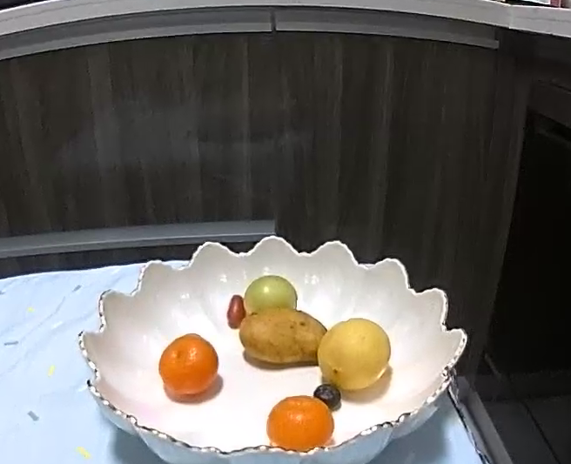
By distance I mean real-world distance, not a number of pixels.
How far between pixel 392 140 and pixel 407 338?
0.49m

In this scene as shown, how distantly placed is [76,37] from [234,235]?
412 millimetres

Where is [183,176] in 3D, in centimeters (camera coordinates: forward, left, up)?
(84.5, 16.0, 9.2)

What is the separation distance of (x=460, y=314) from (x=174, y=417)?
75.4 centimetres

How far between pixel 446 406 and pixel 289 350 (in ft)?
0.44

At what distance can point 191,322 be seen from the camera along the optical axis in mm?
484

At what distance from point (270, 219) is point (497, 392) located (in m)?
0.53

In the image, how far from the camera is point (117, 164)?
0.82 metres

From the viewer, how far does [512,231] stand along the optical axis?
2.886 feet

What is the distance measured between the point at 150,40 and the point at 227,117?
16.9cm

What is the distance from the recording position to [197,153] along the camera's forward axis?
2.733 ft

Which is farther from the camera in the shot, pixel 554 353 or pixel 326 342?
pixel 554 353

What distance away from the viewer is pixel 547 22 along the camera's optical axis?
0.67m

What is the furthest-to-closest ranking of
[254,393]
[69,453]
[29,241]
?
[29,241]
[254,393]
[69,453]

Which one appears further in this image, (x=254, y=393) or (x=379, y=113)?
(x=379, y=113)

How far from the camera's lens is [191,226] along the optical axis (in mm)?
879

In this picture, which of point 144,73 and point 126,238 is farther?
point 126,238

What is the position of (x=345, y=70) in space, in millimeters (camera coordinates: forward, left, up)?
(804, -94, 253)

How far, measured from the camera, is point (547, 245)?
764mm

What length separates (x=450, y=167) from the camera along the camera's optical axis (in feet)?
2.89

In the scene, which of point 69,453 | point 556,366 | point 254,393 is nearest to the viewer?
point 69,453

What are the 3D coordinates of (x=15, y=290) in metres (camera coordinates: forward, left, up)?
(0.572, 0.316, -0.058)

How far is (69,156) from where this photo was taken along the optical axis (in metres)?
0.81
